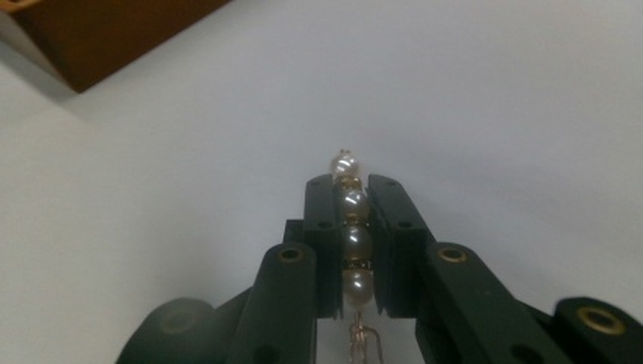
Depth reading at pixel [469, 166]? 14.4 centimeters
Which one is more in the foreground, pixel [410, 59] or pixel [243, 232]? pixel [243, 232]
Say whether pixel [50, 279] is located less than 29 centimeters from the camera that shot this. Answer yes or no. yes
what is distance of pixel [129, 267] to the camera 13.2 centimeters
